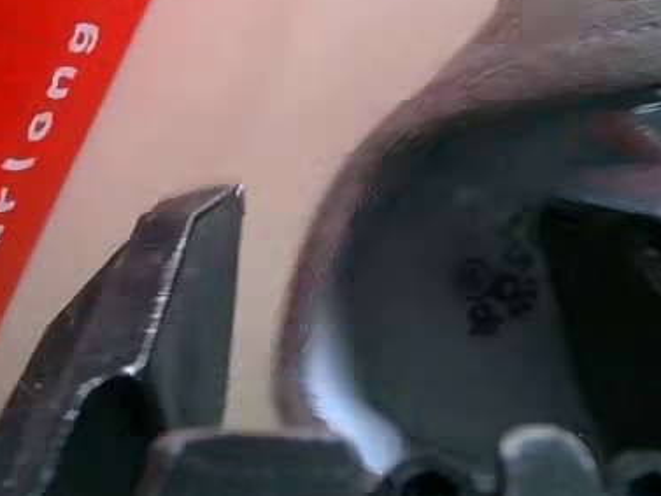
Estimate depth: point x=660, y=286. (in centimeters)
About 7.8 cm.
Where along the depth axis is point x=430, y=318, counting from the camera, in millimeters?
About 107 mm.
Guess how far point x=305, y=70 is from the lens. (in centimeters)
About 12.5 cm.
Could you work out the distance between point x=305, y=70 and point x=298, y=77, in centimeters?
About 0.2 cm.
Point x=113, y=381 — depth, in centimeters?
About 6.4 cm.
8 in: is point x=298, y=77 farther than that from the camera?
Nope.
